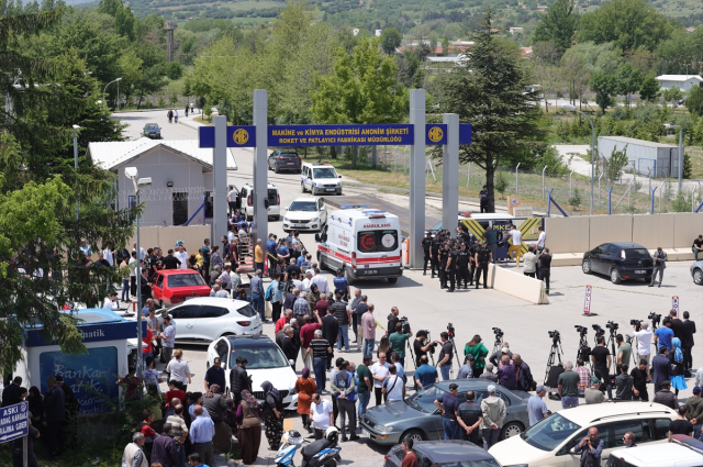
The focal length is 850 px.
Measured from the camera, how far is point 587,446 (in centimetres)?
1267

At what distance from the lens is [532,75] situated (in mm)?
47875

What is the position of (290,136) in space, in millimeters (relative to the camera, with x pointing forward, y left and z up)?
(30531, 2197, 3483)

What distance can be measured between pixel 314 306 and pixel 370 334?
7.26 feet

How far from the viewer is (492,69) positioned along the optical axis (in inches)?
1868

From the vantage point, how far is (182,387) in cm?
1553

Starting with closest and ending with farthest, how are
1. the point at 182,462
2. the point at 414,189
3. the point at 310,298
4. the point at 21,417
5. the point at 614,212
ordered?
the point at 21,417 → the point at 182,462 → the point at 310,298 → the point at 414,189 → the point at 614,212

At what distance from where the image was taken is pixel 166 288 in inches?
930

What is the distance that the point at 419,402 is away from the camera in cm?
1522

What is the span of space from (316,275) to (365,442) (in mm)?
8794

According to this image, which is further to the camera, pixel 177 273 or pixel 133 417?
pixel 177 273

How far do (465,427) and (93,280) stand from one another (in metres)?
6.62

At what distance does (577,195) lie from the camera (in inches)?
1854

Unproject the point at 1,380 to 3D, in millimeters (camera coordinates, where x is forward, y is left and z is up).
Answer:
(15945, 6584, -2770)

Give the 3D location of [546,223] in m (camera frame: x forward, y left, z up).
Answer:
(33.81, -7.78, 0.39)

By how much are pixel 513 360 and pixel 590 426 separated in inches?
139

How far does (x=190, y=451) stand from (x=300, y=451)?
192 centimetres

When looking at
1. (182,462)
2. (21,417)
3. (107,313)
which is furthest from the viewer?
(107,313)

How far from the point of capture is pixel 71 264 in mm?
13867

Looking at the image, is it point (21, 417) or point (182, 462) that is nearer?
point (21, 417)

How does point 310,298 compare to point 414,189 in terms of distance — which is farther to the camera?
point 414,189

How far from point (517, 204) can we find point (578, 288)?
1290 cm

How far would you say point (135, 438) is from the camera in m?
11.9
